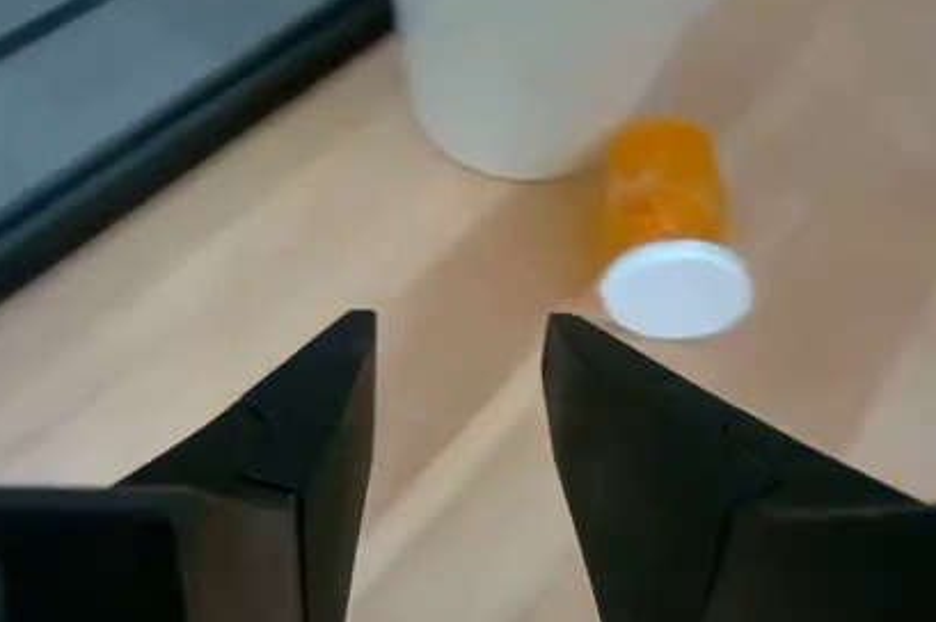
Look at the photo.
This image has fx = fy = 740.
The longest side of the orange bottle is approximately 0.077 metres.
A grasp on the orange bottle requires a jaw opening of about 0.041 metres.
